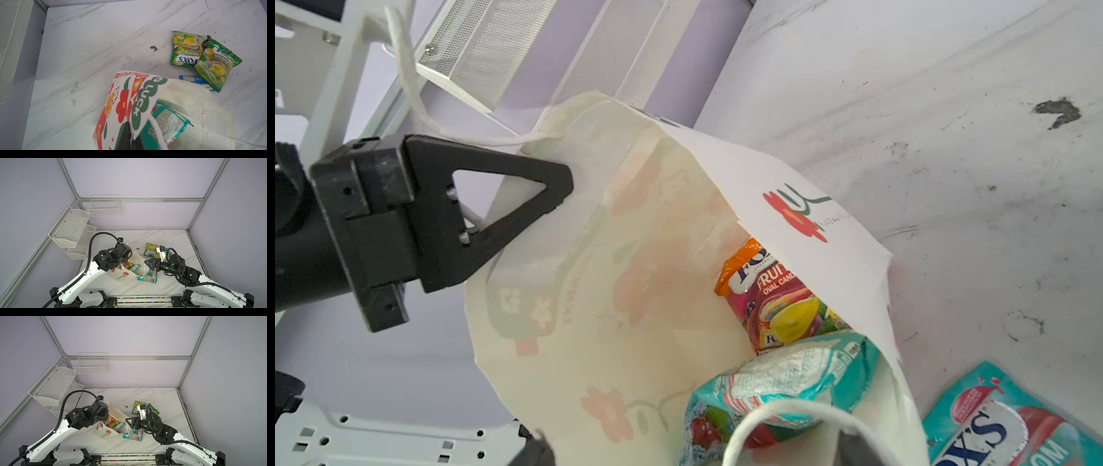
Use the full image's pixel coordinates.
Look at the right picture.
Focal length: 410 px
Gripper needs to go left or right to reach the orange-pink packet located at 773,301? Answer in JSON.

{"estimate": "right"}

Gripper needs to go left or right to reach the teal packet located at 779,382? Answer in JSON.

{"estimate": "right"}

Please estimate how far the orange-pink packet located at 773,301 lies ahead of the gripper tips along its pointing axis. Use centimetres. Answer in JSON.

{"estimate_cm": 23.9}

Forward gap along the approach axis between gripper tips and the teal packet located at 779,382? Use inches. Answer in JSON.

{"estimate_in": 4.2}

